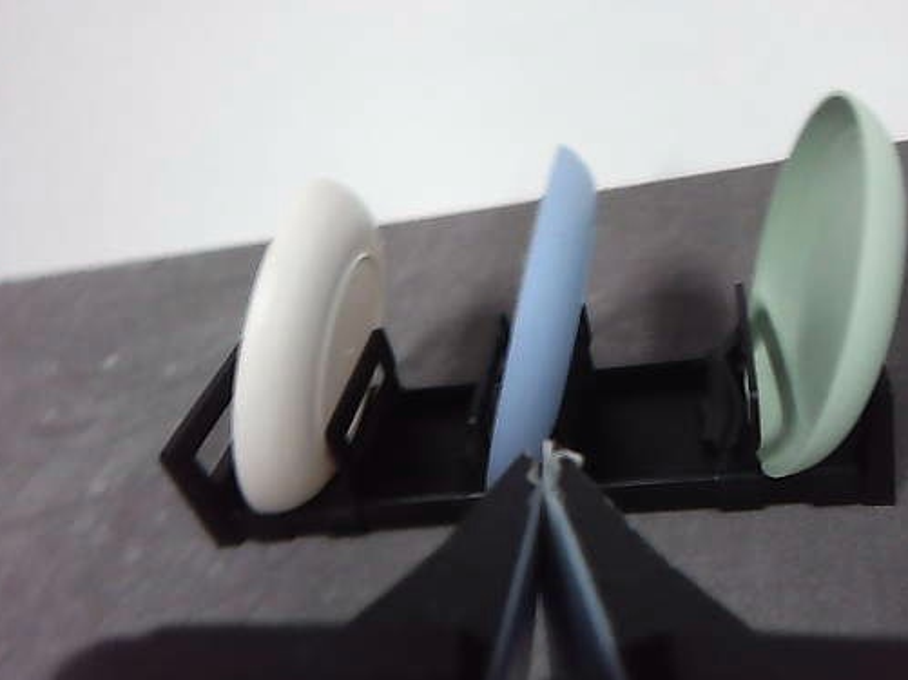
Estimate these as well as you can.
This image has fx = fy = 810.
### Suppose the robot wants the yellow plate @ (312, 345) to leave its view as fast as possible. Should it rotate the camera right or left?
right

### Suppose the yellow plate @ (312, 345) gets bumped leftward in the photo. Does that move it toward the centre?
no

